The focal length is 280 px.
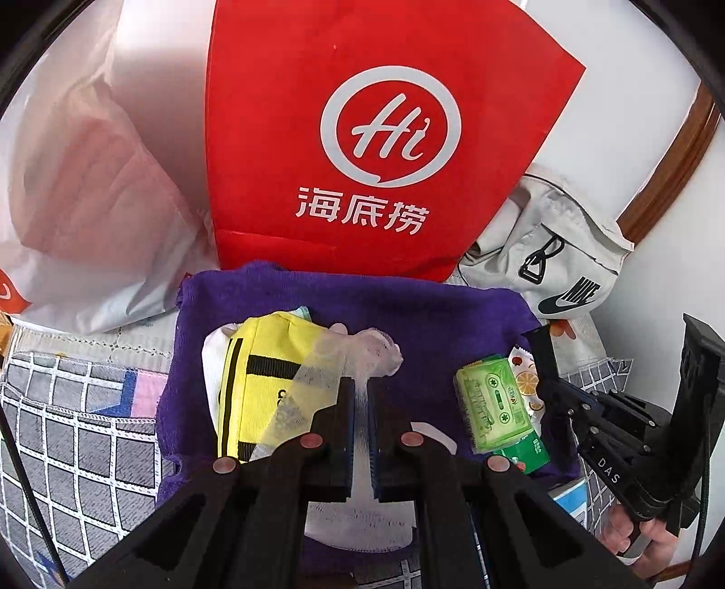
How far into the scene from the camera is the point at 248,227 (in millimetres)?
194

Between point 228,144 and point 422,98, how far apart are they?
11.7 cm

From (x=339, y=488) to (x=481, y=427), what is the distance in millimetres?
174

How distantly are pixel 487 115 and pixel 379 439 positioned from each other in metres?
0.184

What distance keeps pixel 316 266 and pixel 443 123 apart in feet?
0.495

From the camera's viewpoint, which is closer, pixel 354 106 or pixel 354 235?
pixel 354 106

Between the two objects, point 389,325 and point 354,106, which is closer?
point 354,106

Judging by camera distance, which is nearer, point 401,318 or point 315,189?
point 315,189

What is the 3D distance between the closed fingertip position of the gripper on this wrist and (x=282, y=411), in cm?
4.1

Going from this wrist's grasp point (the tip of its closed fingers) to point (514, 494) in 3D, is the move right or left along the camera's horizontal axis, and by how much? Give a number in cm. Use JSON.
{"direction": "right", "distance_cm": 4.0}

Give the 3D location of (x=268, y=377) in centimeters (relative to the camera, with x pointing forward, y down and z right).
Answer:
(14.1, 3.3, -4.8)

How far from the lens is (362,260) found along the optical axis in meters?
0.232

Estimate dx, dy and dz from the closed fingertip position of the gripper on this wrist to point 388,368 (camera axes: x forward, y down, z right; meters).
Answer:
(0.029, -0.004, 0.018)

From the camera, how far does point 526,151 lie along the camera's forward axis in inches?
5.86

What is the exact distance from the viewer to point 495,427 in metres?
0.192

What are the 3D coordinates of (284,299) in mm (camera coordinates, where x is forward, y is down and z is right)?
(211, -12, -57)

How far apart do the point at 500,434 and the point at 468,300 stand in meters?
0.136

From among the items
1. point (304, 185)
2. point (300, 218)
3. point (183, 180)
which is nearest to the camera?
point (304, 185)

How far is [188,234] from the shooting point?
0.624 ft

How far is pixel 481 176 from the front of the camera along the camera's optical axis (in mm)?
168

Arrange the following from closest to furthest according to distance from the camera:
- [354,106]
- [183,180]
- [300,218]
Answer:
[354,106] < [300,218] < [183,180]

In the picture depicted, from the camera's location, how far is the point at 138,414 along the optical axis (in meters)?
0.147

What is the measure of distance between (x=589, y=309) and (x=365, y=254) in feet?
1.297

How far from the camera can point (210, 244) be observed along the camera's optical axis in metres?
0.225

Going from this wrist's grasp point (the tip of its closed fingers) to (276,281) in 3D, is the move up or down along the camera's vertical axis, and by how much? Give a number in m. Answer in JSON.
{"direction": "up", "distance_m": 0.060}

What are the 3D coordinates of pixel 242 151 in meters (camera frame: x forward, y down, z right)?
(0.139, -0.100, -0.071)

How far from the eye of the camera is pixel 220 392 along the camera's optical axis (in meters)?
0.139
